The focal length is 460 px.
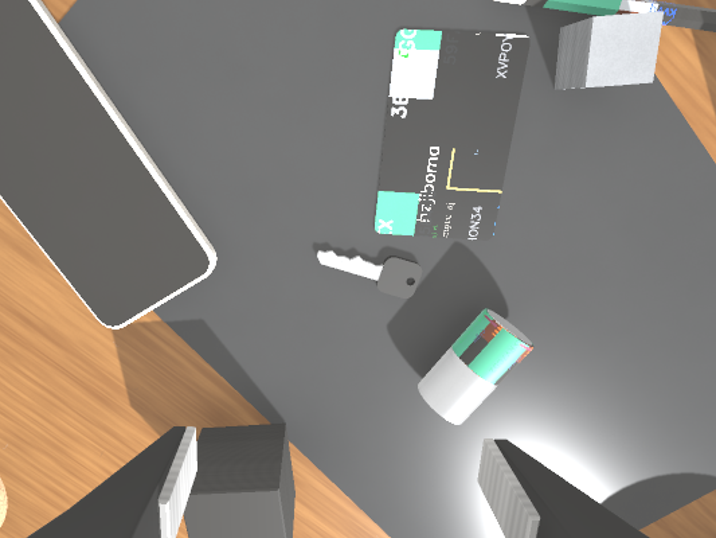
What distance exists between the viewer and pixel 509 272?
23.0cm

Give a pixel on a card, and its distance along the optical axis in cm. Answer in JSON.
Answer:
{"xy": [449, 132], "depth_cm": 20.5}

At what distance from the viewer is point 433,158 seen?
0.683ft

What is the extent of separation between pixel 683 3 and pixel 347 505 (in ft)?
0.924

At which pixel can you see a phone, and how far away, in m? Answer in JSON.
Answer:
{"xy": [63, 159], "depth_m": 0.186}

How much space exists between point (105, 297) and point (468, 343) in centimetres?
17.2

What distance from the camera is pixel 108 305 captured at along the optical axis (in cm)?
21.0

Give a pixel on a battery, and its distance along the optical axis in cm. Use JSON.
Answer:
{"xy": [473, 366], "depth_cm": 21.7}

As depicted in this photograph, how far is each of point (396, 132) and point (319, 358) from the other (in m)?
0.116

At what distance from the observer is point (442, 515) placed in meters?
0.276

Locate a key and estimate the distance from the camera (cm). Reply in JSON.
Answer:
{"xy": [383, 273], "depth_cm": 22.1}

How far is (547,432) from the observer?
261 millimetres

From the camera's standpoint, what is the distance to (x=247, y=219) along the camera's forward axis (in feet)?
0.691

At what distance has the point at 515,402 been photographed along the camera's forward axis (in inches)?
10.00

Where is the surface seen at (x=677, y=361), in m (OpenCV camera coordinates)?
(0.152, 0.044, 0.252)

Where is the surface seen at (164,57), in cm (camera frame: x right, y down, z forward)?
(-8.3, -9.0, 18.4)

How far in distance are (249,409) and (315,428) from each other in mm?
37

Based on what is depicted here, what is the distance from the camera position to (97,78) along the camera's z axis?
7.25 inches

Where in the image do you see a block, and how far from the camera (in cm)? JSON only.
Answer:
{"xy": [609, 51], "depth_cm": 17.9}

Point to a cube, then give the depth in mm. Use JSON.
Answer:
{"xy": [242, 498], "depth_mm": 205}
